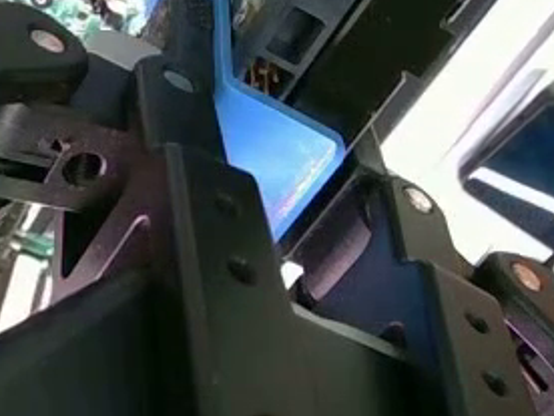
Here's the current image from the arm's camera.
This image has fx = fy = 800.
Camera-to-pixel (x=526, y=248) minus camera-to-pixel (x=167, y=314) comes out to forty-seven centimetres.
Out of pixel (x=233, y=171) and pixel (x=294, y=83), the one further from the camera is pixel (x=294, y=83).
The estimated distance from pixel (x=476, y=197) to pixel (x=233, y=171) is forty-three centimetres.
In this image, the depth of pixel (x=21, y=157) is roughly eleven centimetres.
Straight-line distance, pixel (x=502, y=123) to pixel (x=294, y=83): thirty-seven centimetres.
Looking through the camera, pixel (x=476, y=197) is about fifty-one centimetres away.
